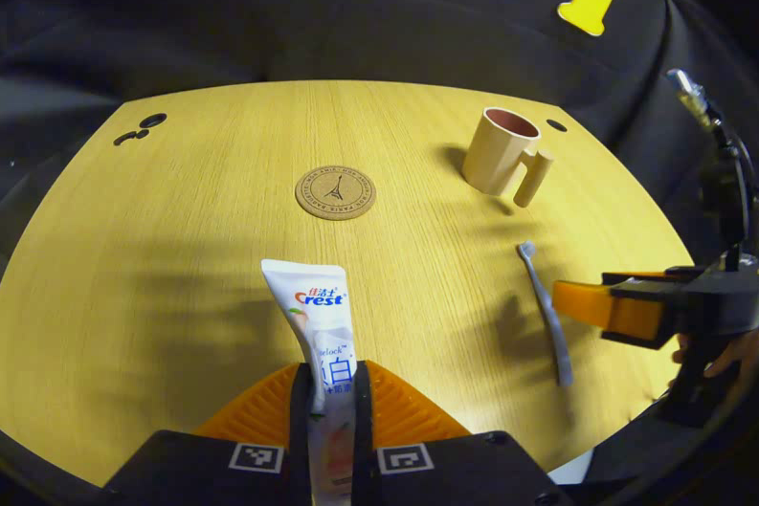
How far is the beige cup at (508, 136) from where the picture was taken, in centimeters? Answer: Approx. 28.8 cm
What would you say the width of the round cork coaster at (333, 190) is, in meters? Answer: Approx. 0.091 m
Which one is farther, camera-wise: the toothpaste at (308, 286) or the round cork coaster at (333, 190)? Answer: The round cork coaster
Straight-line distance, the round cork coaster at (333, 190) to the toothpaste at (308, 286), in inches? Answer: Approx. 9.1 in
